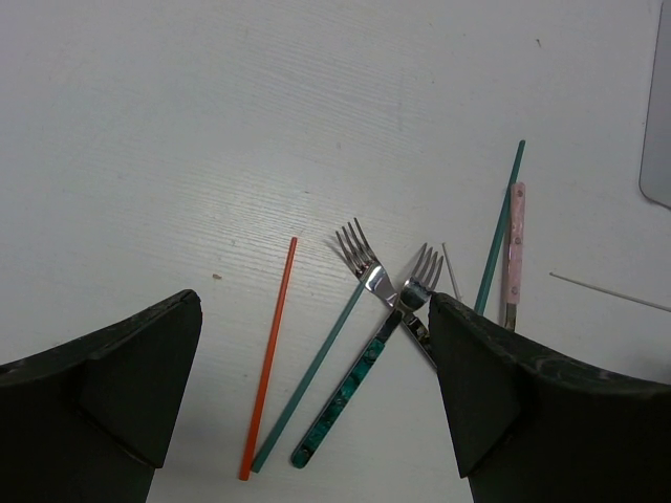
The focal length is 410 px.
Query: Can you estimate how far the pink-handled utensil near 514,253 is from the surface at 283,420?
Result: 248 mm
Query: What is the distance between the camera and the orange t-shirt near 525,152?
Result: Not visible
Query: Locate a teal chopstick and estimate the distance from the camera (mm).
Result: 309,375, 326 mm
